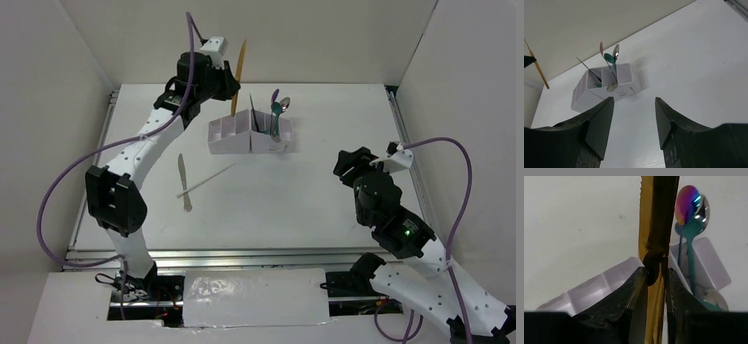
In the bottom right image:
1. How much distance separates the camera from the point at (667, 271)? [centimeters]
Maybe 13.6 centimeters.
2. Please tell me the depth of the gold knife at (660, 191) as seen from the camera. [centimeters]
Looks like 11.4 centimeters.
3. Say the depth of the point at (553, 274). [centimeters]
Looks like 42.7 centimeters.
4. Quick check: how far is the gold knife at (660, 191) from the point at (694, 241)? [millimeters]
Straight line: 286 millimeters.
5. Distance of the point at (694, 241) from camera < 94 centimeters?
yes
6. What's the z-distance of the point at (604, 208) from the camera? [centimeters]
About 47.7 centimeters.
